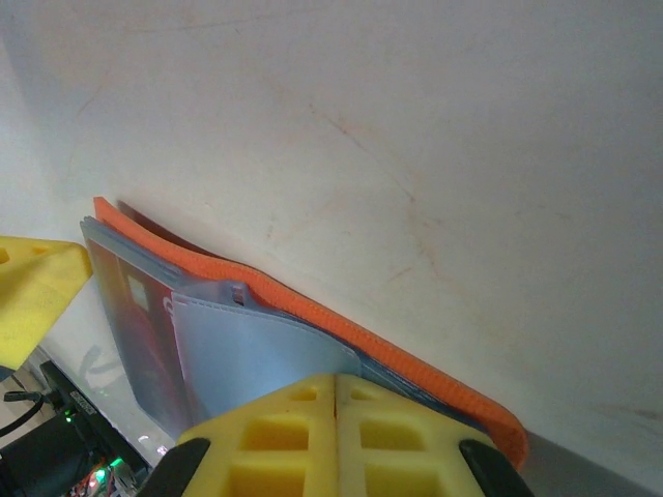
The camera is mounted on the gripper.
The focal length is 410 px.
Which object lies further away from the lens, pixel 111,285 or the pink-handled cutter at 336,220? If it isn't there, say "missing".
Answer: missing
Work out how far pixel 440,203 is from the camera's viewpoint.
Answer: 0.06 meters.
